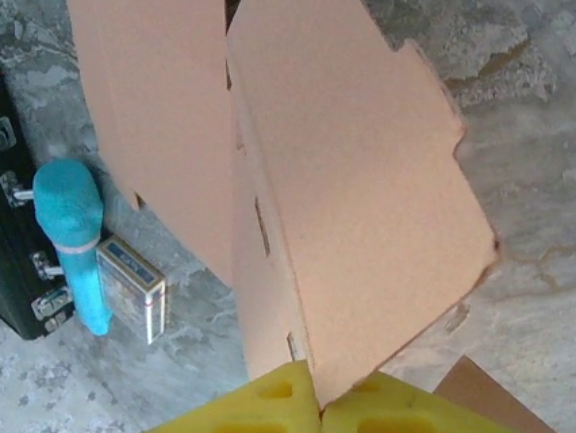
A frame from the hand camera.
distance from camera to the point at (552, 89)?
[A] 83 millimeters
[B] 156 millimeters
B
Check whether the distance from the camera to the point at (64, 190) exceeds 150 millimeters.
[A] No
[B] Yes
B
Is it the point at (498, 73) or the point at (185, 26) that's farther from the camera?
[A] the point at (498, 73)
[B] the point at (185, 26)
B
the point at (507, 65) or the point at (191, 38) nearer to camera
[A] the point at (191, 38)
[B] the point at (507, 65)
B
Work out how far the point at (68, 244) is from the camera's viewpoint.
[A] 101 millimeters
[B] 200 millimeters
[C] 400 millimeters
C
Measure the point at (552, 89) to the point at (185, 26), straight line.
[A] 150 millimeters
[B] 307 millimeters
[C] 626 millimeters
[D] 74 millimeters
A
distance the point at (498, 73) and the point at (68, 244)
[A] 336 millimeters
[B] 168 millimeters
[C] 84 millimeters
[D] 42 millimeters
A
